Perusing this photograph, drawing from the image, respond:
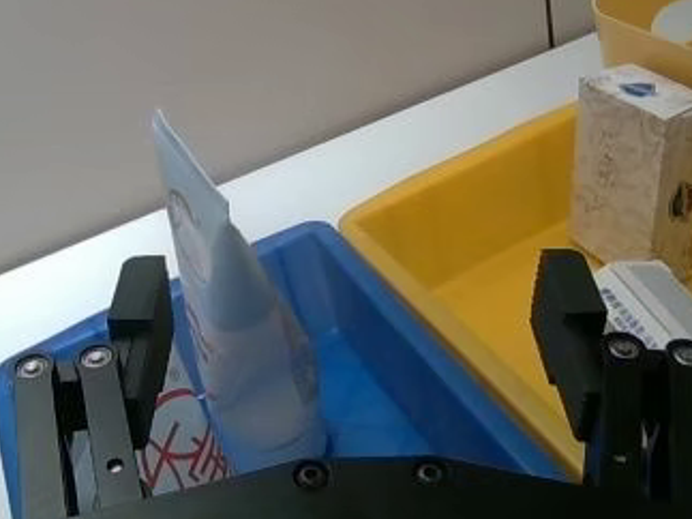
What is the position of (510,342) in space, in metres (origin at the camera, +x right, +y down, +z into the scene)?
(0.084, 0.041, 0.437)

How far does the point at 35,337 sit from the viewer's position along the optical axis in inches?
19.83

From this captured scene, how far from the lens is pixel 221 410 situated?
312 mm

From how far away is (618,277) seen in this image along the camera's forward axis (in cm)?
27.3

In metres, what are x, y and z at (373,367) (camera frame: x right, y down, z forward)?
(0.014, 0.053, 0.426)

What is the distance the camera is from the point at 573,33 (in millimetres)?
702

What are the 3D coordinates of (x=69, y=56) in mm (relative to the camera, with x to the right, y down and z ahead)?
(-174, -128, 518)

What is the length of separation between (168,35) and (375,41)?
159 millimetres

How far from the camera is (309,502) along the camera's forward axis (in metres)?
0.124

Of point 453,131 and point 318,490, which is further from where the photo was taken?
point 453,131

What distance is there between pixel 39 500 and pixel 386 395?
0.960ft

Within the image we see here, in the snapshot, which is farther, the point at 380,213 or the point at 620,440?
the point at 380,213

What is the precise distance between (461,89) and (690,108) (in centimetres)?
29.5

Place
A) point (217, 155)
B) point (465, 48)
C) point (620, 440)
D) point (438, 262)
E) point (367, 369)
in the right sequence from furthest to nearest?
point (465, 48) → point (217, 155) → point (438, 262) → point (367, 369) → point (620, 440)

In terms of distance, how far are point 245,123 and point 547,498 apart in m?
0.505

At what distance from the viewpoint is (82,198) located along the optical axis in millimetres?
571

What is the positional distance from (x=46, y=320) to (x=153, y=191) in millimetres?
125

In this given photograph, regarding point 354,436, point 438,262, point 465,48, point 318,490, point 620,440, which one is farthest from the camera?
point 465,48

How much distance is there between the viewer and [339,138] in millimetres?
630

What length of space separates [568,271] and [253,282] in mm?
141

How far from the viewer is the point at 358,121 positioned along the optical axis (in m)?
0.645

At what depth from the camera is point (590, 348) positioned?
6.47 inches

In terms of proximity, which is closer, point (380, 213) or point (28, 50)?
point (380, 213)
